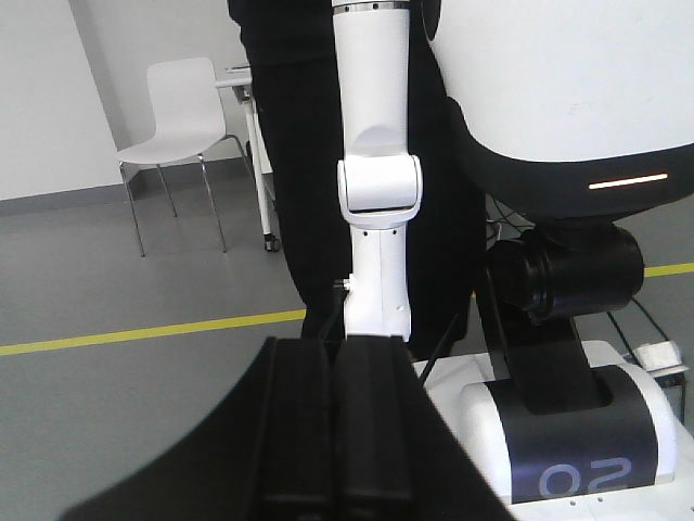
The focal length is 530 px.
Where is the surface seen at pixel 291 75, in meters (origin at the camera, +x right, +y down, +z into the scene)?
(-0.074, -0.280, 0.925)

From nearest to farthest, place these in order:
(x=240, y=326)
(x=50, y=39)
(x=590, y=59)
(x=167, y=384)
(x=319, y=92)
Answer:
(x=590, y=59)
(x=319, y=92)
(x=167, y=384)
(x=240, y=326)
(x=50, y=39)

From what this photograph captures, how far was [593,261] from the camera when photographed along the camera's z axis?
653 mm

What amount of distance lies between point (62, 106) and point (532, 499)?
337.8 cm

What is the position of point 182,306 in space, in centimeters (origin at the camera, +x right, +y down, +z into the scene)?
(-62.1, 28.5, 219.9)

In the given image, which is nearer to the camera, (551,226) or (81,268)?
(551,226)

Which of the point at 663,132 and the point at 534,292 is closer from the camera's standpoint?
the point at 663,132

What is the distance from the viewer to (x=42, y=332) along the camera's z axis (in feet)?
7.290

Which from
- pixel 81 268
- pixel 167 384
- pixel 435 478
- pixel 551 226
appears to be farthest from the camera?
pixel 81 268

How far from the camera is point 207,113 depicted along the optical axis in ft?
9.014

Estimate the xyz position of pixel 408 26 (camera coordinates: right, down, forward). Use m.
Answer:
(0.081, -0.229, 0.582)

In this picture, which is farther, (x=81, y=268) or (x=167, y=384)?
(x=81, y=268)

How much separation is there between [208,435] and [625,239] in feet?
2.220

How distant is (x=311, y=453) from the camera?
3.19 inches

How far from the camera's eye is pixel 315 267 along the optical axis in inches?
42.37

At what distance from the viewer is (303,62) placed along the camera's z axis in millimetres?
909

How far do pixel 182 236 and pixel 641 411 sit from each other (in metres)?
2.501

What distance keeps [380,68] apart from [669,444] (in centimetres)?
66.6

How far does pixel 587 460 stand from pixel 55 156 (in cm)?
351.1

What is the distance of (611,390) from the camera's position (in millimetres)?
805

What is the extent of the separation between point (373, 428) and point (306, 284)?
1.027 metres

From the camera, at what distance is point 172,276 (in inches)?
97.73

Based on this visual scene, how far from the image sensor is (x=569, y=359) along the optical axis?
2.768ft
